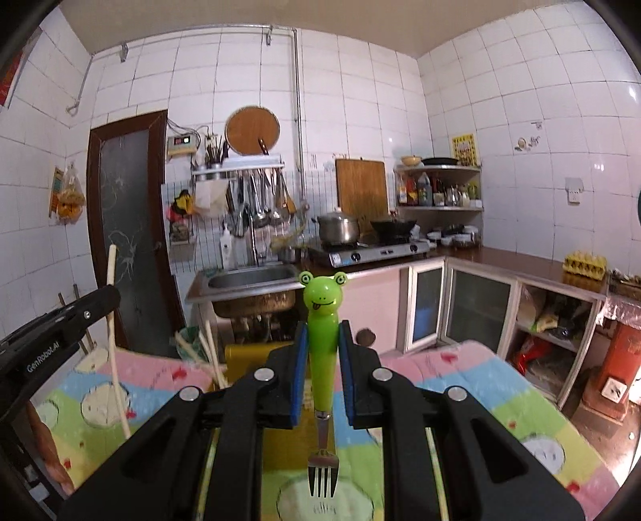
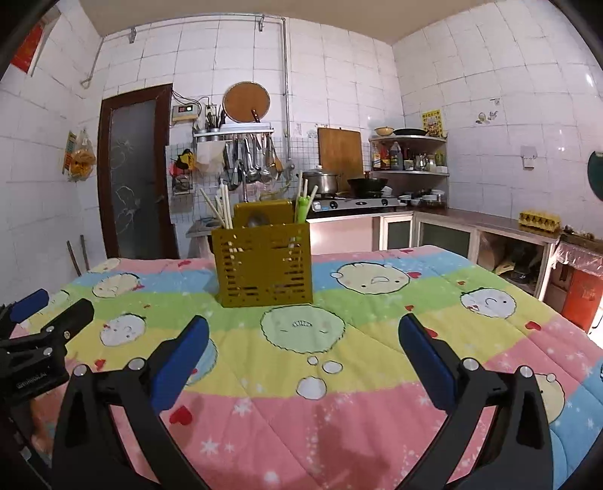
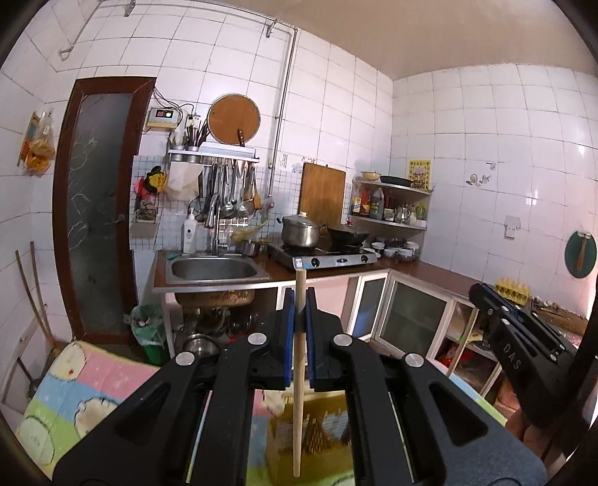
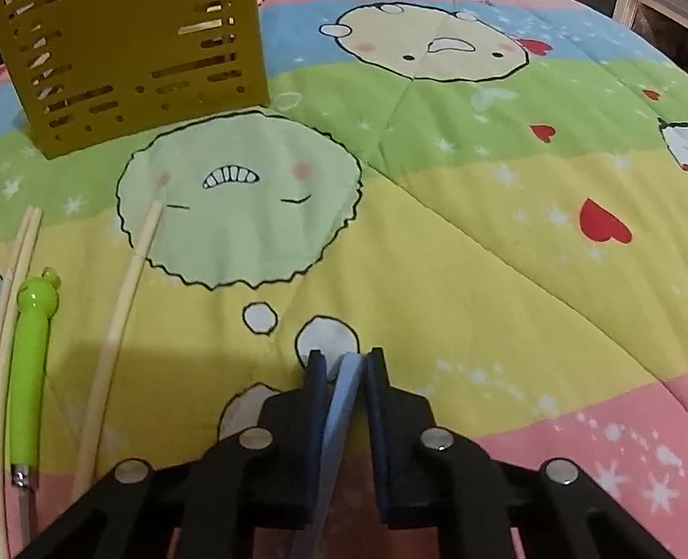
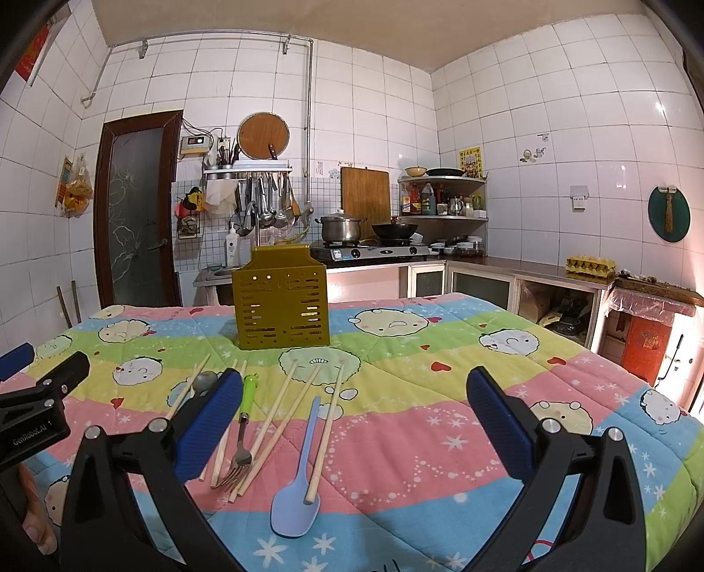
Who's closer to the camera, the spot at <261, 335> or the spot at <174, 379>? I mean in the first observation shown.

spot at <174, 379>

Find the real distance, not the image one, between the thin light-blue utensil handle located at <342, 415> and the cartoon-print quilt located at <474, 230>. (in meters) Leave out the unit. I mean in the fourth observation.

0.09

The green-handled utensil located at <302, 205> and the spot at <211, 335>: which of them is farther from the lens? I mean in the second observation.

green-handled utensil located at <302, 205>

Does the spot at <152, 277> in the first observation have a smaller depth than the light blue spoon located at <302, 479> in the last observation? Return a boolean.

False

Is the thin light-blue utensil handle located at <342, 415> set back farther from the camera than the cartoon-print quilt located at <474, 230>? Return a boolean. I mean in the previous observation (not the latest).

False

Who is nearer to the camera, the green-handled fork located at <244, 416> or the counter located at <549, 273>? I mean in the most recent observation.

green-handled fork

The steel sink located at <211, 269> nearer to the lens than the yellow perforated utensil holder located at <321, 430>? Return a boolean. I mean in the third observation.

False

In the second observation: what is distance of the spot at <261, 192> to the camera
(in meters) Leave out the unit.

1.69

